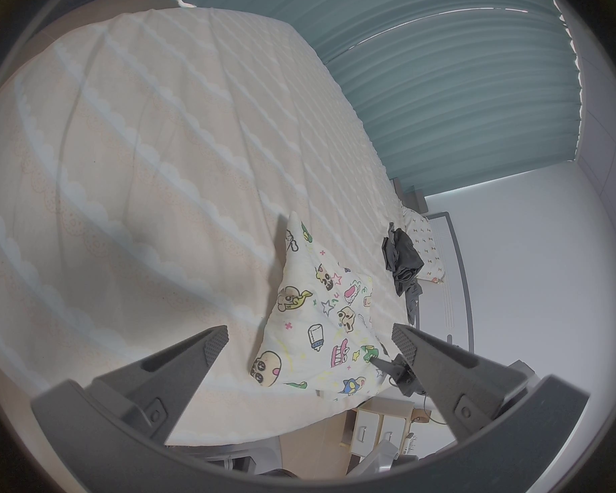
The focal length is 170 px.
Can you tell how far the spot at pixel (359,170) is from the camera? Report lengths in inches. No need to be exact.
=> Roughly 26 inches.
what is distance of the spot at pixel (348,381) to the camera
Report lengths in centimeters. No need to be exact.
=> Roughly 24 centimeters.
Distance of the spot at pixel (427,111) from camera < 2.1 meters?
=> yep
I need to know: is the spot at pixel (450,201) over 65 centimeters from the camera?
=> yep
